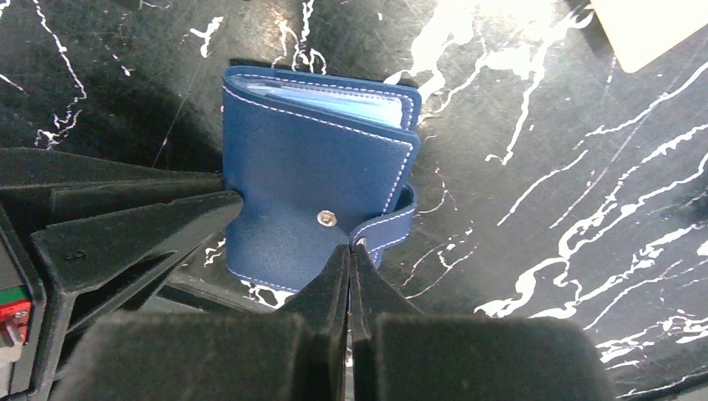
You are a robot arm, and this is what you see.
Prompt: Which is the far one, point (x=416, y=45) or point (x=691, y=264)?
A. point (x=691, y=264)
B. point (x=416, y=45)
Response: A

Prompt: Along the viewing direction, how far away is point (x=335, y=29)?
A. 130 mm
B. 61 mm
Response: A

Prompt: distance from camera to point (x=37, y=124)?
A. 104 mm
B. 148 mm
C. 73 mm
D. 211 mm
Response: B

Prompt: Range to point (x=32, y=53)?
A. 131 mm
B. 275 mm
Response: A

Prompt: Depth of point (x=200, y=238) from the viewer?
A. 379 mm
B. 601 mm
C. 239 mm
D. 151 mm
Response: D

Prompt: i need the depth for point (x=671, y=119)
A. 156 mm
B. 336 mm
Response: A

